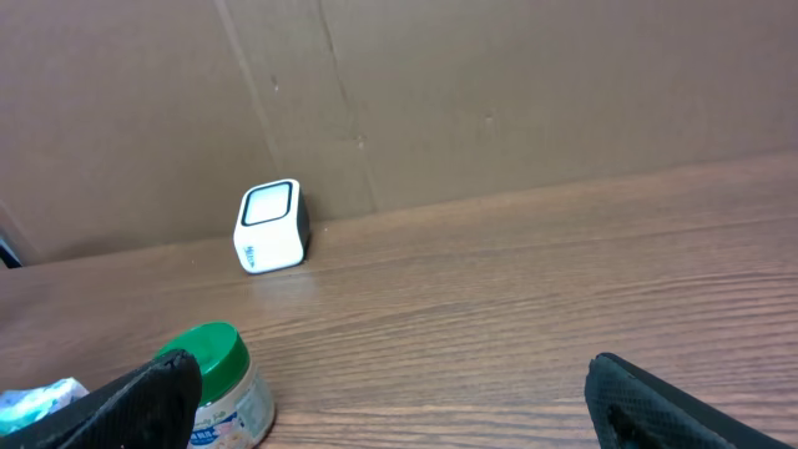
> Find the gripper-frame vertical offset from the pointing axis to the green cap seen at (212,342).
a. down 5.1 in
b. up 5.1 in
a. down 5.1 in
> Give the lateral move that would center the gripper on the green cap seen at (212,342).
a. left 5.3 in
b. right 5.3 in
a. left 5.3 in
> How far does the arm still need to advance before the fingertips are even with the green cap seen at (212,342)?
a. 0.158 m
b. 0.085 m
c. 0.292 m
a. 0.158 m
